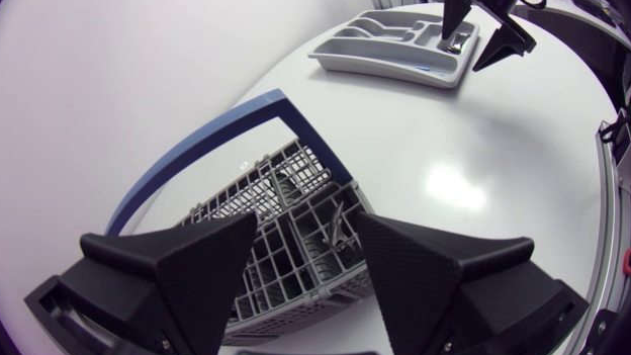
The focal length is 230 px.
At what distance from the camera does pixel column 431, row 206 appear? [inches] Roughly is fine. 10 inches
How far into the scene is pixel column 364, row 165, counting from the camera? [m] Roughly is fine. 0.33 meters
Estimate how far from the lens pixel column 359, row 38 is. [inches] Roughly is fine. 18 inches
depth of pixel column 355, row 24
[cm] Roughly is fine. 54 centimeters
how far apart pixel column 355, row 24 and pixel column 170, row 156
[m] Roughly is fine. 0.63 meters
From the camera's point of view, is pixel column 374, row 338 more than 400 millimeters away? no
